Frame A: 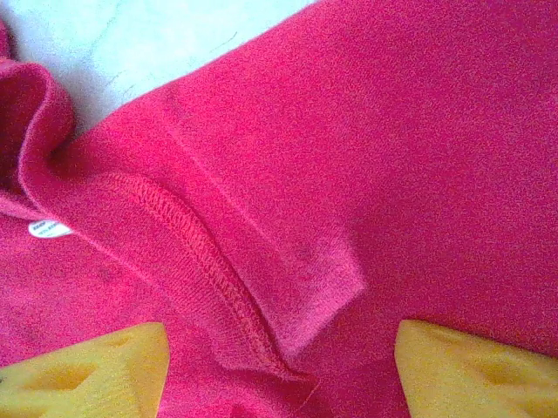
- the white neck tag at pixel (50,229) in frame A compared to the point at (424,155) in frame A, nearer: The point at (424,155) in frame A
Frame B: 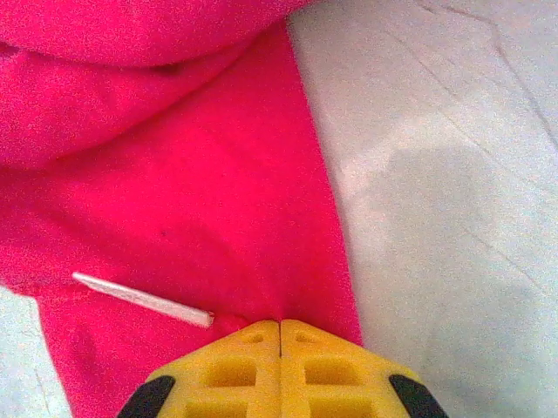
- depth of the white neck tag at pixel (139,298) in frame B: 107 mm
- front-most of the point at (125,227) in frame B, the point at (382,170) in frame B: The point at (382,170) in frame B
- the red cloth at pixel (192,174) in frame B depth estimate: 99 mm
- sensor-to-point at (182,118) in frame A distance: 106 mm
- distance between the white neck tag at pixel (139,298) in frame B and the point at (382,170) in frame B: 81 mm
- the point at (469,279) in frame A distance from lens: 81 mm
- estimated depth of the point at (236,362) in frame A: 108 mm
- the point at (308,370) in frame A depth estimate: 102 mm
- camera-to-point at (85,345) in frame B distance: 117 mm
